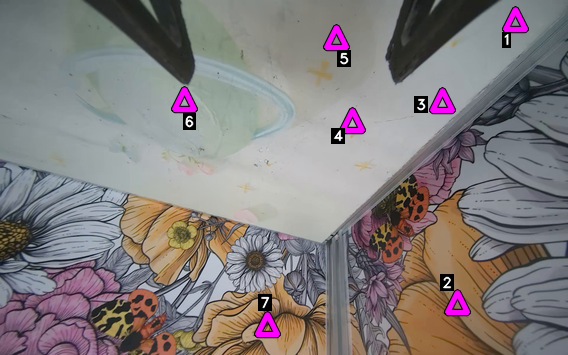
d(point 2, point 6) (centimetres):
38.5
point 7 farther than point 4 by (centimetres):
16.5
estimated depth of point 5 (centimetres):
17.5
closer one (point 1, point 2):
point 1
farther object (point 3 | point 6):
point 6
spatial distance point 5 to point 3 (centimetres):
12.5
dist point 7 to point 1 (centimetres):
50.1
